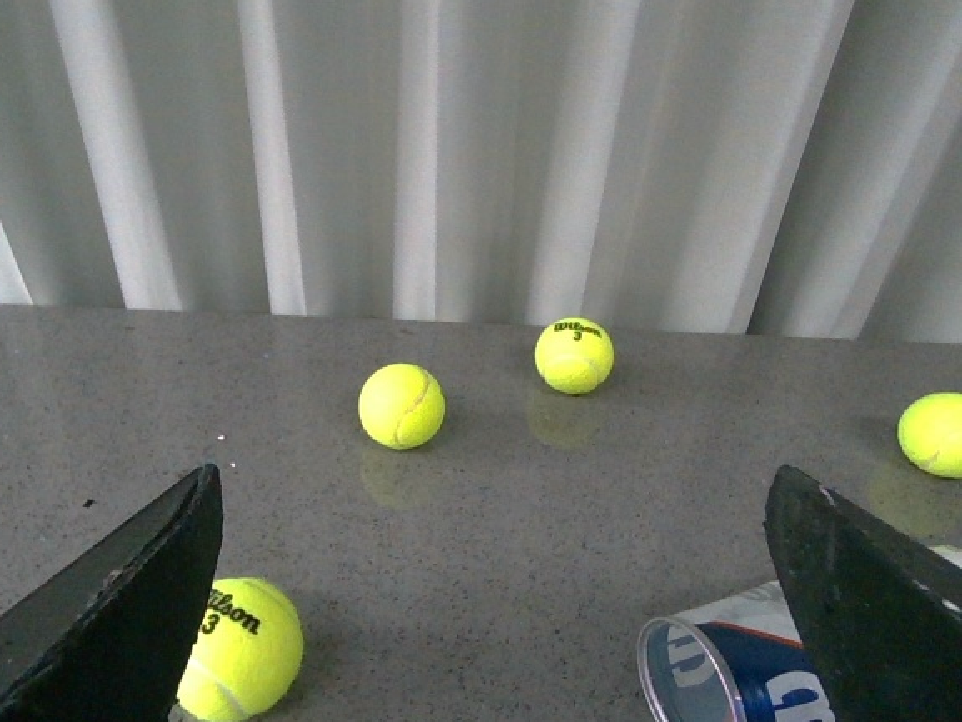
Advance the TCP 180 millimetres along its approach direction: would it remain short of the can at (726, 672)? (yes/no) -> no
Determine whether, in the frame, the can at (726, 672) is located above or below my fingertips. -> The can at (726, 672) appears below the fingertips in the frame.
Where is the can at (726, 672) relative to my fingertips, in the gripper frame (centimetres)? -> Go 11.0 centimetres right, 17.2 centimetres down and 8.6 centimetres forward.
